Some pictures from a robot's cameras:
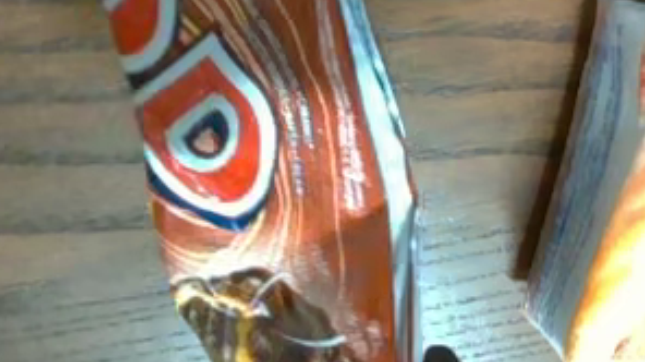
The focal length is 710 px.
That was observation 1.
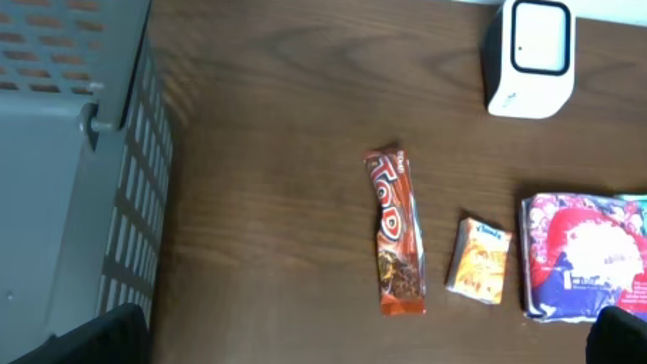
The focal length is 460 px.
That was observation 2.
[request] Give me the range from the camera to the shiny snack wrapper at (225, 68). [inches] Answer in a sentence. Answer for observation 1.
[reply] It's 4 inches away.
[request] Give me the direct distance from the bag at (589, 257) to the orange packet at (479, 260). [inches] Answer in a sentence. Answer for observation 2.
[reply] That's roughly 4 inches.
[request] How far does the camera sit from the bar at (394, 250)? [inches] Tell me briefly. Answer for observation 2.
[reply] Approximately 18 inches.
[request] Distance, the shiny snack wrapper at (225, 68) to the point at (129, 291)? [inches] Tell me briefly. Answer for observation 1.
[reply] Roughly 3 inches in a straight line.
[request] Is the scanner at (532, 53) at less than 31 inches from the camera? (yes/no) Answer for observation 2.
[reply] Yes.
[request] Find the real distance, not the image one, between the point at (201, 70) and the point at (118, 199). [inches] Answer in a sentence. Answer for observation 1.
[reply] That's roughly 2 inches.
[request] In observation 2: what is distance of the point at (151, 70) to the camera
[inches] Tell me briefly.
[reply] Around 14 inches.
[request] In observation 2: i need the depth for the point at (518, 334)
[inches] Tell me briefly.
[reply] 18 inches or so.
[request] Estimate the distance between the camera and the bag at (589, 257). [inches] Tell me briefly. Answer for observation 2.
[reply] Close to 17 inches.
